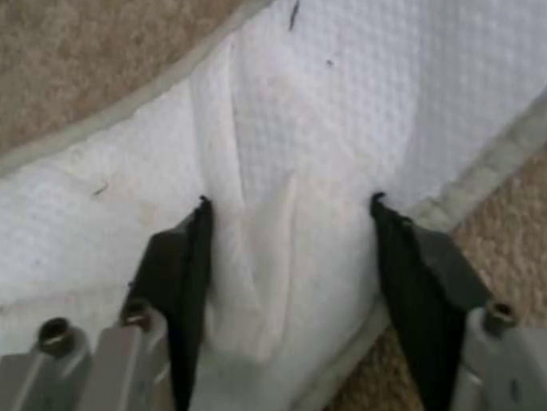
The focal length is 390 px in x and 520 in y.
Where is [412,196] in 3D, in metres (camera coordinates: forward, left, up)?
(0.120, -0.042, 0.002)

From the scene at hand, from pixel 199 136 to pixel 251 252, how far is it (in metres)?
0.040

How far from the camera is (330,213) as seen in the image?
120 mm

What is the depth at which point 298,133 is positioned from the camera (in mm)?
129

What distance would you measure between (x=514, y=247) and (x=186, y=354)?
99 mm

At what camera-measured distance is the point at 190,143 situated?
140 millimetres

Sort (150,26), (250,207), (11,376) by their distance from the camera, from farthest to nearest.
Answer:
(150,26) → (250,207) → (11,376)

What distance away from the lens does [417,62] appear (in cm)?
12.6

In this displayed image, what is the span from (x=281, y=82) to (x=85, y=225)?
0.079 metres

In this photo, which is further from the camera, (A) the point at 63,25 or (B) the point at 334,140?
(A) the point at 63,25

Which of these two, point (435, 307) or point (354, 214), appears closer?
point (435, 307)

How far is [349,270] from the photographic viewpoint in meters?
0.114

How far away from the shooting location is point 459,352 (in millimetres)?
80

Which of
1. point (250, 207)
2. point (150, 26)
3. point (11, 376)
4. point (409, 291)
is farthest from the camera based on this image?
point (150, 26)

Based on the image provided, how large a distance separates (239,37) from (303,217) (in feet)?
0.207

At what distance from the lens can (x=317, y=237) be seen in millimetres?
117

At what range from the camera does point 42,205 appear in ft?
0.479

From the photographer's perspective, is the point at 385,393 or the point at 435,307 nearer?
the point at 435,307

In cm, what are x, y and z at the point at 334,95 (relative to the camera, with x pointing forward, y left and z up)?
(13.3, -2.0, 2.8)

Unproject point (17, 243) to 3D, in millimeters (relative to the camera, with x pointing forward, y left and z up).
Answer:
(140, 96, -11)

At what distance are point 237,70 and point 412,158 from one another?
0.065m

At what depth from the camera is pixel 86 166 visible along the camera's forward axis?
5.97 inches

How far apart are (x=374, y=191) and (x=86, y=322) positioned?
3.85 inches
